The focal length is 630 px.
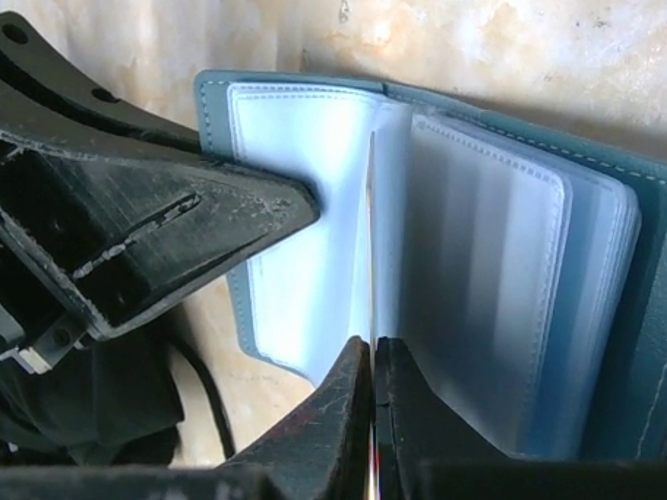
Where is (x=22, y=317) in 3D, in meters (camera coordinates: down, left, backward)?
(0.021, 0.095, -0.203)

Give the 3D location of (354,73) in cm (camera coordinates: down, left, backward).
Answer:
(-5.0, -0.6, -18.0)

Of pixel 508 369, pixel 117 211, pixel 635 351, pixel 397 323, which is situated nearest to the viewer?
pixel 635 351

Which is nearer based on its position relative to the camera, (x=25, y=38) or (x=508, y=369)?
(x=508, y=369)

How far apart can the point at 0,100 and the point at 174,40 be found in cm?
10.5

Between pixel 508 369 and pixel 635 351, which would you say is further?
pixel 508 369

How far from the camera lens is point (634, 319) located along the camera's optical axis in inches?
4.43

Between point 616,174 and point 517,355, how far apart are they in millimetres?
43

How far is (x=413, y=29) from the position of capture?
6.18 inches

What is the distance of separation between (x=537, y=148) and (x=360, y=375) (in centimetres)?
5.8

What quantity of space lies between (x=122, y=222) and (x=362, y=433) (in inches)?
5.38

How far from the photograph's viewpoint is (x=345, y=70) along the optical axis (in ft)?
0.600

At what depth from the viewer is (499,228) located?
5.10 inches

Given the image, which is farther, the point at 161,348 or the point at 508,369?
the point at 161,348

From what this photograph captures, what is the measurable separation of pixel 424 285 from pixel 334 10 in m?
0.085

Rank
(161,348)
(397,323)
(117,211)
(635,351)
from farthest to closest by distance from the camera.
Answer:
1. (161,348)
2. (117,211)
3. (397,323)
4. (635,351)

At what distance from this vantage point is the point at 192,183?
0.620ft

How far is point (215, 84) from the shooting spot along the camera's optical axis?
7.22 inches

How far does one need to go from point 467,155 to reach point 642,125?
0.036 meters

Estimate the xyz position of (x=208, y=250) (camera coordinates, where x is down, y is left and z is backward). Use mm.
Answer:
(0, 38, -200)

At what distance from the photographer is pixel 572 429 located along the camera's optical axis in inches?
4.89

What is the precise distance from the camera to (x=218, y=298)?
29.5cm

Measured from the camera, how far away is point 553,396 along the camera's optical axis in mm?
126
